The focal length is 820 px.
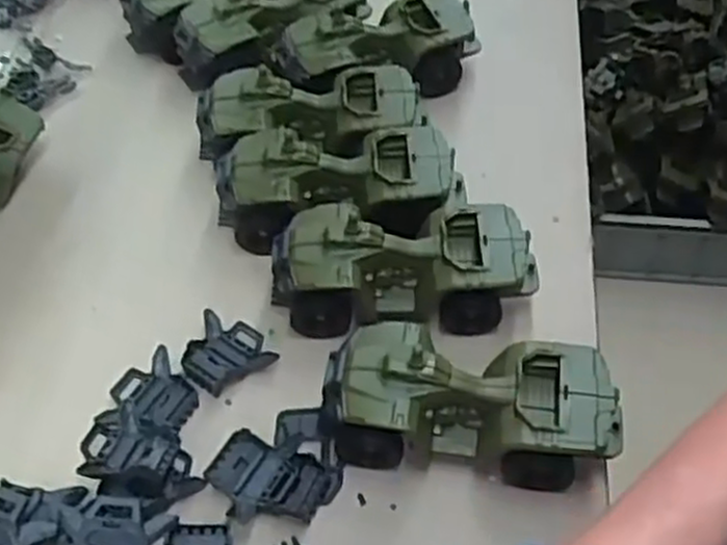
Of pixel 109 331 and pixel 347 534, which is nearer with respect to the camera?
pixel 347 534

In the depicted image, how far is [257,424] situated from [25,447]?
158 mm

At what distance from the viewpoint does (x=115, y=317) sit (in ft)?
2.07

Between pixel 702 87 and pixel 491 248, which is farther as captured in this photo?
pixel 702 87

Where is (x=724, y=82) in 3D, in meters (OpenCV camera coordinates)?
(0.619, -0.326, 1.376)

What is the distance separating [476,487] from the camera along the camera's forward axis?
1.810ft

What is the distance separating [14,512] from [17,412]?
105mm

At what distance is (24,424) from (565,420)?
0.37 metres

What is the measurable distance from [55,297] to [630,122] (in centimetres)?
101.9

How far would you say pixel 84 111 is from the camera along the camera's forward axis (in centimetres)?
77.8

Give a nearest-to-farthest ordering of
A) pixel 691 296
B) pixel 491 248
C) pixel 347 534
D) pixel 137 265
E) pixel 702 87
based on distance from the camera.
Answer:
pixel 347 534
pixel 491 248
pixel 137 265
pixel 702 87
pixel 691 296

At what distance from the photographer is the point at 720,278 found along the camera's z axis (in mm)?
1479

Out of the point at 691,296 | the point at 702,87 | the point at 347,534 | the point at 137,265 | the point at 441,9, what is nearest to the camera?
the point at 347,534

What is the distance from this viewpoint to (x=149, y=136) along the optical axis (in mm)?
754

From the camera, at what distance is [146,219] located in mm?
694

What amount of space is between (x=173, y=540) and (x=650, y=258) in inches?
45.67

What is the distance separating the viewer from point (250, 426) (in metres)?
0.58

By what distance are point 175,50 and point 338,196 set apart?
0.837 ft

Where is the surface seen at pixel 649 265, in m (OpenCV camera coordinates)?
(0.525, -0.012, 1.479)

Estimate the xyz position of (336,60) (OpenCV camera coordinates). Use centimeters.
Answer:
(-2.4, -18.6, 72.1)

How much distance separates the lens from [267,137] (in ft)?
2.14

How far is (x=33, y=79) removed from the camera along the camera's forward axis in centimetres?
78.1
